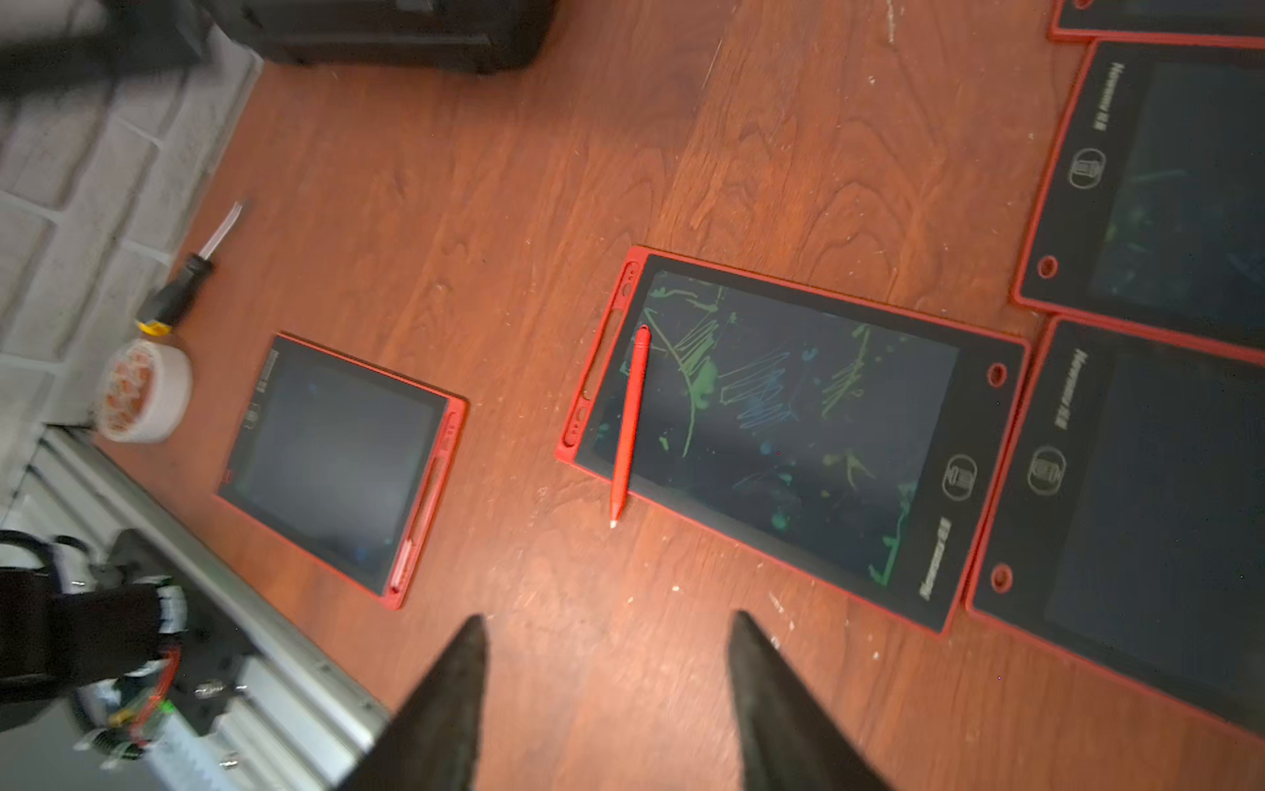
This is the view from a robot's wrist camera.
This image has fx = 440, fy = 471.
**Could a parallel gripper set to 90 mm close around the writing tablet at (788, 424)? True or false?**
False

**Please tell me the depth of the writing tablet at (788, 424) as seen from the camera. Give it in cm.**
~25.0 cm

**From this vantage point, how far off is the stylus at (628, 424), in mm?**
~276 mm

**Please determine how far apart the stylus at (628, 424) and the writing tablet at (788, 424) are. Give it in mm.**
~93 mm

